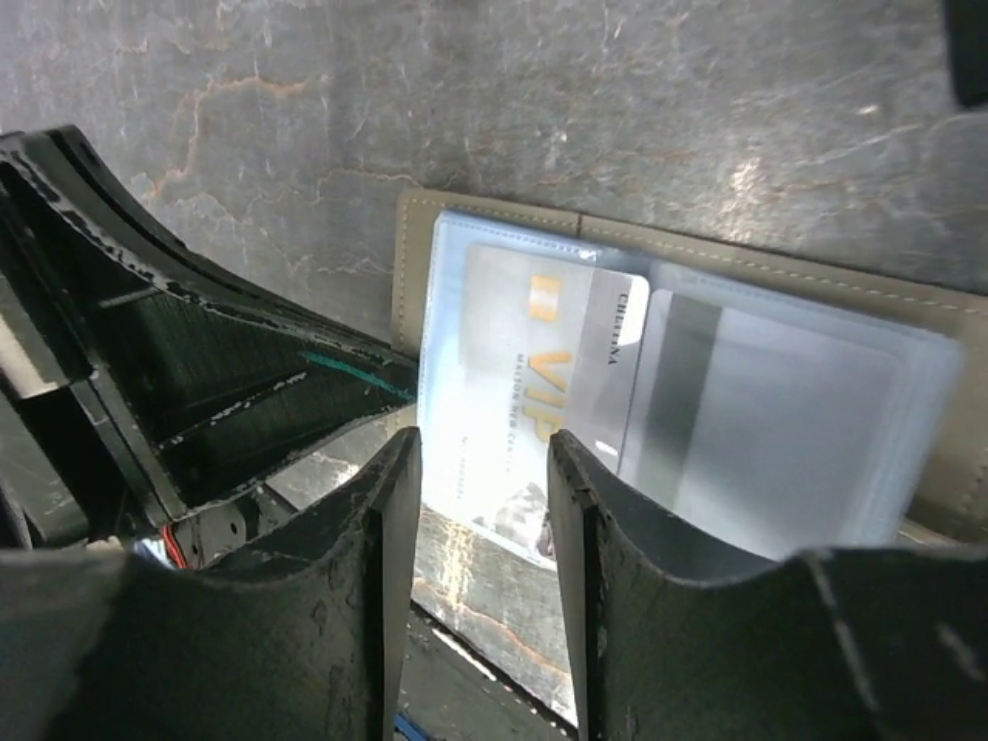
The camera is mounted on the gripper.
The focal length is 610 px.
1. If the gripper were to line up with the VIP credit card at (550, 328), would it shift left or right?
right
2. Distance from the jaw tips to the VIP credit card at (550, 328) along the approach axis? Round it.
~3 centimeters
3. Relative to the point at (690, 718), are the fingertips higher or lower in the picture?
higher
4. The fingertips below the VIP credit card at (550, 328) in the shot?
yes
